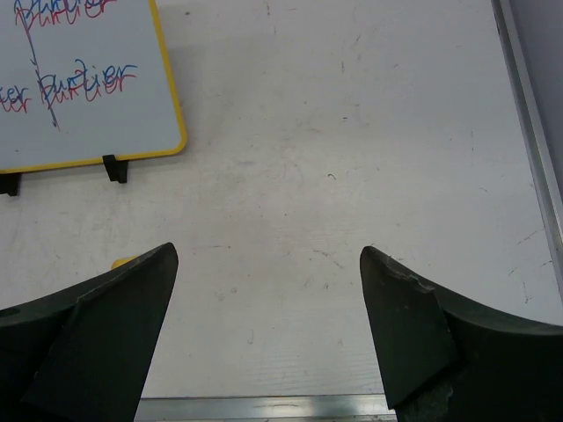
**I need the yellow strip @ (179,149) at the whiteboard @ (89,92). Do I move it left or right in the picture?**
Left.

**Would a 0.11 m advance of the gripper push its fingertips past the spot where they're even with the yellow strip @ (179,149)?**
No.

**Quick check: if the gripper pushes 0.3 m straight ahead, do the fingertips go beyond the whiteboard @ (89,92)?**
Yes.

